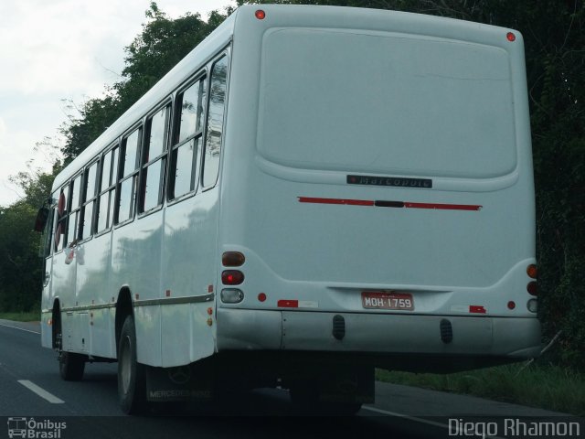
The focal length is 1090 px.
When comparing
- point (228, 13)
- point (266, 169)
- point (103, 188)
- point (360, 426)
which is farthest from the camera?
point (228, 13)

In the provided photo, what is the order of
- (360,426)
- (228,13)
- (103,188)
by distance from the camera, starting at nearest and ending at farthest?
(360,426)
(103,188)
(228,13)

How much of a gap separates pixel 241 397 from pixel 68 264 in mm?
3431

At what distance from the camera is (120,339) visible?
11.5 m

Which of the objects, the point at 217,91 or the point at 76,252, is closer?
the point at 217,91

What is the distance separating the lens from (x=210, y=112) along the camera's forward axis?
29.0ft

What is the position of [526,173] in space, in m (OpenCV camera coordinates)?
(1.92, -0.38, 8.94)

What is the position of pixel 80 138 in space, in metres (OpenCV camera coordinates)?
(-12.50, -4.78, 64.31)

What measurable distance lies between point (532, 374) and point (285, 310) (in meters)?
7.19

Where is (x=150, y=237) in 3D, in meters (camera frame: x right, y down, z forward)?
(-1.36, 0.17, 10.44)

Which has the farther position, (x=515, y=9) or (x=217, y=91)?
(x=515, y=9)

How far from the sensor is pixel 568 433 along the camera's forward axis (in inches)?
394

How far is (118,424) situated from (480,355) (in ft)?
11.9

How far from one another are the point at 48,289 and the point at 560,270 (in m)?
7.94

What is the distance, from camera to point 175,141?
9891mm

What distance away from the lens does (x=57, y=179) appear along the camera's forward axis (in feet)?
58.5

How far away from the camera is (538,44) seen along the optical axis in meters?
15.8

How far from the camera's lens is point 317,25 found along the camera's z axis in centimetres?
858

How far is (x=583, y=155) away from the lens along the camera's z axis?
13734 millimetres

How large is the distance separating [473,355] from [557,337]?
8231mm

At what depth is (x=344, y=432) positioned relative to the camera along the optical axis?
33.3 ft

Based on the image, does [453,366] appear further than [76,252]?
No

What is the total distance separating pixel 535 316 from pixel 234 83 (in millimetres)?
3029
